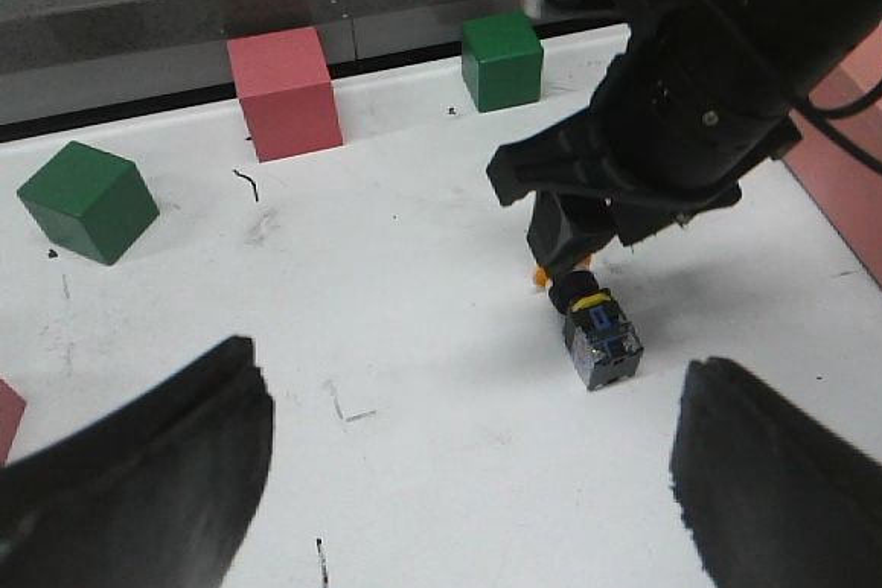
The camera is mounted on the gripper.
Can I get the width of the pink cube seen at column 279, row 67? I need it in inches. Leave out the unit. -> 2.2
Estimate the true distance between the green cube seen at column 89, row 200 and the pink cube seen at column 279, row 67. I need it in inches. Leave out the unit. -> 5.5
Give me the depth of the pink cube seen at column 279, row 67. I need it in inches. Leave out the unit. -> 19.1
Whats the length of the pink cube seen at column 279, row 67
I need it in inches. Leave out the unit. -> 3.2
